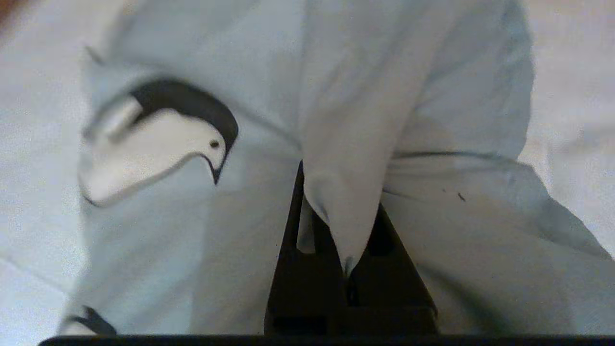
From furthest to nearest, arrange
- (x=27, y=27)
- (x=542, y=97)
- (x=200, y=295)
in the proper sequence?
(x=27, y=27), (x=542, y=97), (x=200, y=295)

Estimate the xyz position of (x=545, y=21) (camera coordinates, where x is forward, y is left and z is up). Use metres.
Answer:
(0.319, -0.244, 0.159)

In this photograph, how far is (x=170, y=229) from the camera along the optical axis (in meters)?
0.263

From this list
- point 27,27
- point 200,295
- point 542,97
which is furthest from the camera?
point 27,27

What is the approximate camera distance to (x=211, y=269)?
24.7 cm

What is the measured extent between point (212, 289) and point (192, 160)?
10.8cm

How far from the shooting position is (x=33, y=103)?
36.2 cm

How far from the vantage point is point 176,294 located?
24.7 centimetres

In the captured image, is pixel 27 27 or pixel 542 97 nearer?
pixel 542 97

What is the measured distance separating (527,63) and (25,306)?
1.689 ft

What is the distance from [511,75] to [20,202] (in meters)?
0.495

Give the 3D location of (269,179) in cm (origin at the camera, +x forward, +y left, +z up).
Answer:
(25.5, 3.3, -0.4)

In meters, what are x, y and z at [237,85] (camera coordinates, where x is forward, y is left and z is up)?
(0.255, 0.059, 0.073)

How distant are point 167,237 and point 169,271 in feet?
0.091

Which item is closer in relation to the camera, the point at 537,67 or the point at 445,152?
the point at 445,152

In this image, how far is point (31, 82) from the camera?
1.237 ft

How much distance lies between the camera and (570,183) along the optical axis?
256 millimetres

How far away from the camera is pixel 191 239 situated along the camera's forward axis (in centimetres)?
25.8

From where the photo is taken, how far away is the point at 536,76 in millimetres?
297

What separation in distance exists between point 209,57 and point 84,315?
0.240 meters

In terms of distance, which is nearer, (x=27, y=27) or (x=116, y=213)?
(x=116, y=213)

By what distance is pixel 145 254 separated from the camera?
26.0 centimetres

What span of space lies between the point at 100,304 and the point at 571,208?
39.0 cm
